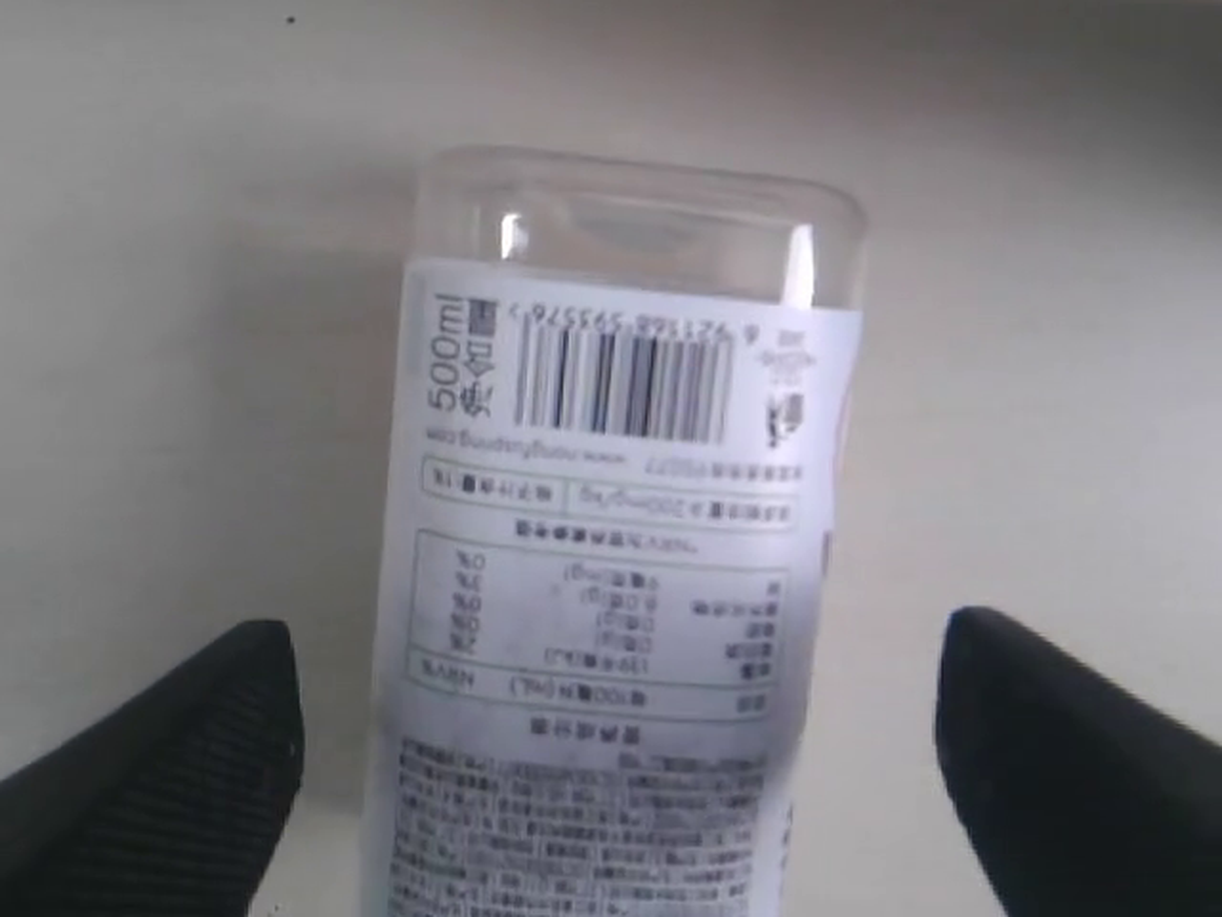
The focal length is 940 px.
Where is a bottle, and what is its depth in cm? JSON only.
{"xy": [631, 335], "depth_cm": 11.2}
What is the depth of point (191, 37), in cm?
16.7
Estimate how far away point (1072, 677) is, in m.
0.097
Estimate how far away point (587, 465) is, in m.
0.114
